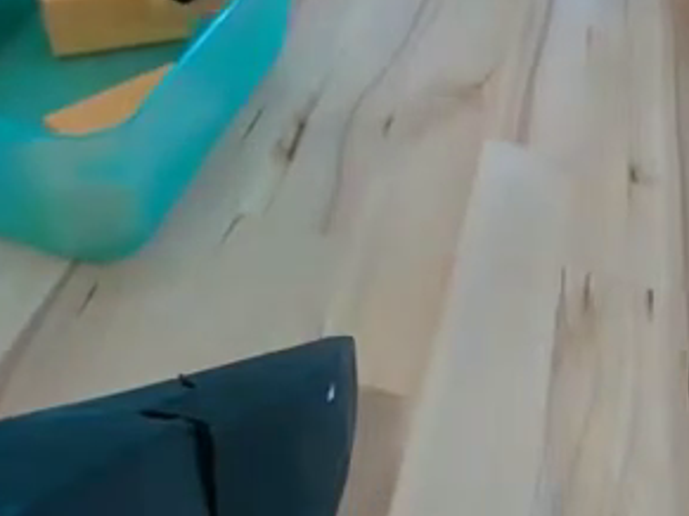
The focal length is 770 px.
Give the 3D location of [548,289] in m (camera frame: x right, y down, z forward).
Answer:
(0.081, 0.013, 0.298)

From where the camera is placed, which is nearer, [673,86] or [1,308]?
[1,308]

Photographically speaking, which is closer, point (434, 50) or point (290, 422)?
point (290, 422)

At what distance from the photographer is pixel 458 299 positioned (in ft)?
0.956

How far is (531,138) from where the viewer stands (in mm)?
360

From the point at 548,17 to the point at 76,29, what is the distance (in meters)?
0.253

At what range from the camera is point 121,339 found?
0.270 meters

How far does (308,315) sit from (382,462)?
0.202 ft

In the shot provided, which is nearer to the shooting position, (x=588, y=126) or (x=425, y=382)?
(x=425, y=382)

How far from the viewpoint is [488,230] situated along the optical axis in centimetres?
31.7

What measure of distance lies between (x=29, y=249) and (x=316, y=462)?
231 mm

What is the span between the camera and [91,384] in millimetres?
258

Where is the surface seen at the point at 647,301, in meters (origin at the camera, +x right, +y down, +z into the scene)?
(0.122, 0.018, 0.297)

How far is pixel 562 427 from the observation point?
0.846ft

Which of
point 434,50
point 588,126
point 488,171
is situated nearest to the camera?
point 488,171

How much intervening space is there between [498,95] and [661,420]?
0.186 metres

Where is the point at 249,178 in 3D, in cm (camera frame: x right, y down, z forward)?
(-3.8, -3.3, 32.5)

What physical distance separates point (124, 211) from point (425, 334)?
0.367 feet

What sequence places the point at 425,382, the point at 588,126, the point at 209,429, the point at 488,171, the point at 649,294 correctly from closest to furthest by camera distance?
the point at 209,429, the point at 425,382, the point at 649,294, the point at 488,171, the point at 588,126

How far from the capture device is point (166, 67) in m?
0.363

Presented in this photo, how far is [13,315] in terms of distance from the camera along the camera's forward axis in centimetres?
27.3

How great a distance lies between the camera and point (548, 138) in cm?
36.1
